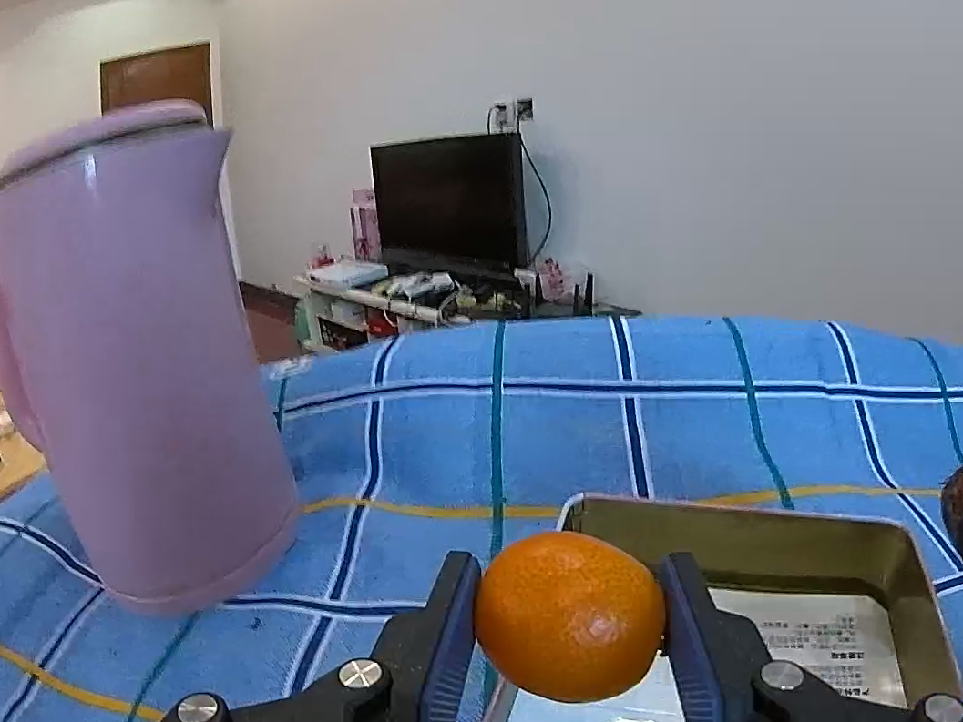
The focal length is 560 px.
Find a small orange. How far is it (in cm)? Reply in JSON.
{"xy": [567, 612], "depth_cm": 9.9}
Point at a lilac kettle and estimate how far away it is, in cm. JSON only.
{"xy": [101, 254], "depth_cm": 15.4}
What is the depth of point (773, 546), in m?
0.23
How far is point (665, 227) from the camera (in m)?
1.50
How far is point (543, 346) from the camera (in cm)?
35.3
